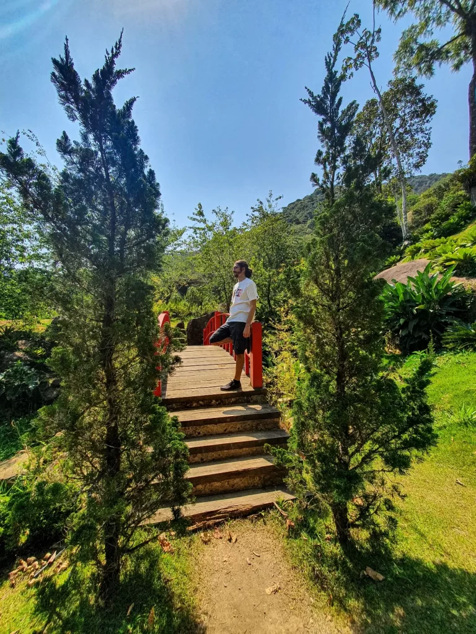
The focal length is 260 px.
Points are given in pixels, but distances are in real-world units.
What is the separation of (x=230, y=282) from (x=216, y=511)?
7.78 m

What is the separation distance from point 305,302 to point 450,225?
12.6 meters

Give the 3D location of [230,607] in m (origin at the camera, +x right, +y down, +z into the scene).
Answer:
(-0.05, 1.93, 1.71)

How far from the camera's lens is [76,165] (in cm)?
171

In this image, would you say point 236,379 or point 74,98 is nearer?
point 74,98

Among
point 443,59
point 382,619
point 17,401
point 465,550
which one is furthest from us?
point 443,59

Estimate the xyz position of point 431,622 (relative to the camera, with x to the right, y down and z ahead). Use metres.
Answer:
(1.10, 1.74, 1.46)

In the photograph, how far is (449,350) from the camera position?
183 inches

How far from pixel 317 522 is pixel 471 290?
5.51m

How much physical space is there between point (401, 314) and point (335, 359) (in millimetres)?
4328

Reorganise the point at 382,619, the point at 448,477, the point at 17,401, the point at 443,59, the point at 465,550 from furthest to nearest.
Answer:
the point at 443,59, the point at 17,401, the point at 448,477, the point at 465,550, the point at 382,619

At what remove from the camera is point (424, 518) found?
2.19 m

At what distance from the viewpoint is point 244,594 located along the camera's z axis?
1.79 metres

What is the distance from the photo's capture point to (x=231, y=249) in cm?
960

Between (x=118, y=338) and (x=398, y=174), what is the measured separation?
68.8 feet

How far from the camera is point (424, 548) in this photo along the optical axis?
193 cm

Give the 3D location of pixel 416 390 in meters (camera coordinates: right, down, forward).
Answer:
(1.24, 0.52, 1.79)

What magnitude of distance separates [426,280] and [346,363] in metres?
4.77

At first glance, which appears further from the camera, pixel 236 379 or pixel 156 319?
pixel 236 379

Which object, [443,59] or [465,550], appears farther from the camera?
[443,59]

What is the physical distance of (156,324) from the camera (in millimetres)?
1883

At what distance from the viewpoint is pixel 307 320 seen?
6.45 ft

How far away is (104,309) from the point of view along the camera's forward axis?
5.68 feet
